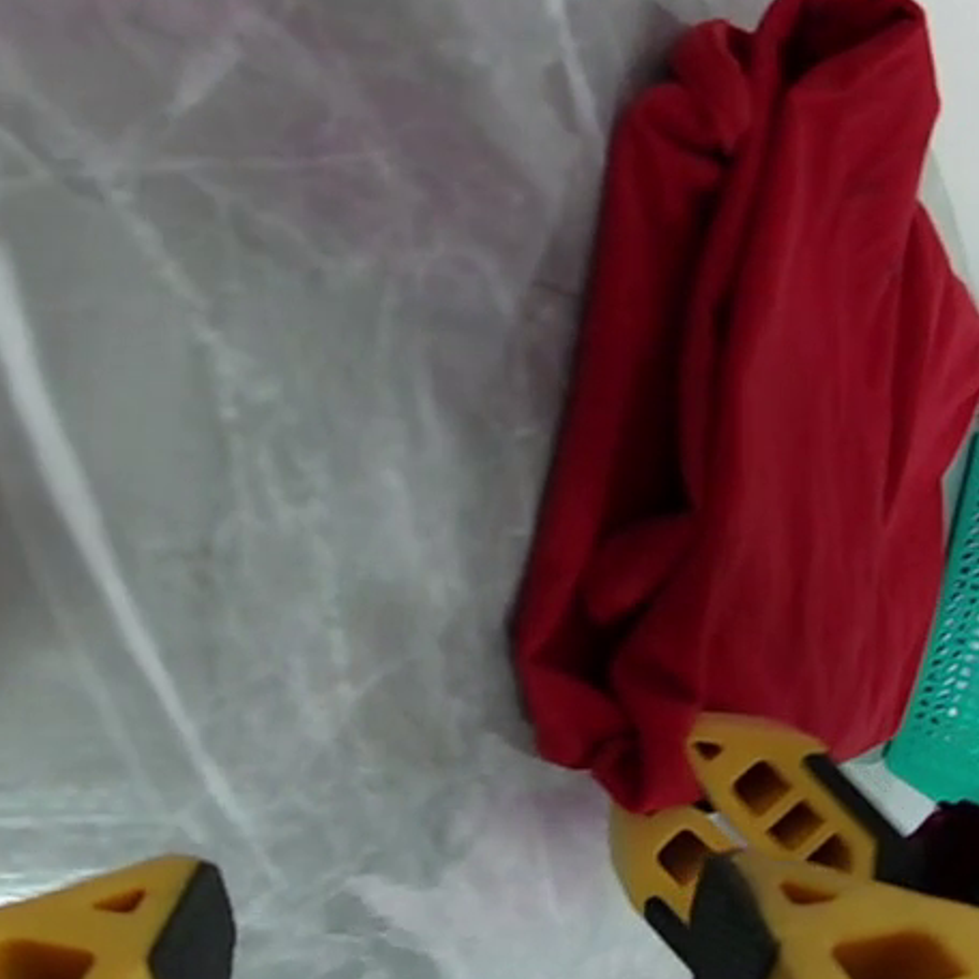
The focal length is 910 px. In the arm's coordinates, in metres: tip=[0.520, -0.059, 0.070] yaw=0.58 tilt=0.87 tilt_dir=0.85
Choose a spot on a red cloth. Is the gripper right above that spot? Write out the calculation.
Red cloth: pixel (754, 329)
Where the gripper would land: (188, 702)
Gap right in the image ≈ 0.113 m
Gap up in the image ≈ 0.048 m
Image right, in the arm's axes = (cos(yaw), sin(yaw)) = (cos(0.58), sin(0.58)) = (0.836, 0.548)
Image up, in the arm's axes = (-sin(yaw), cos(yaw)) = (-0.548, 0.836)
Move = gap right × image right + gap up × image up = 0.113 × (0.836, 0.548) + 0.048 × (-0.548, 0.836) = (0.068, 0.102) m
New position = tip + move = (0.520, -0.059) + (0.068, 0.102) = (0.588, 0.043) m
Distance to move = √(0.068² + 0.102²) = 0.123 m
Lined up (within 0.02 m)? 0.123 ≥ 0.02, so no
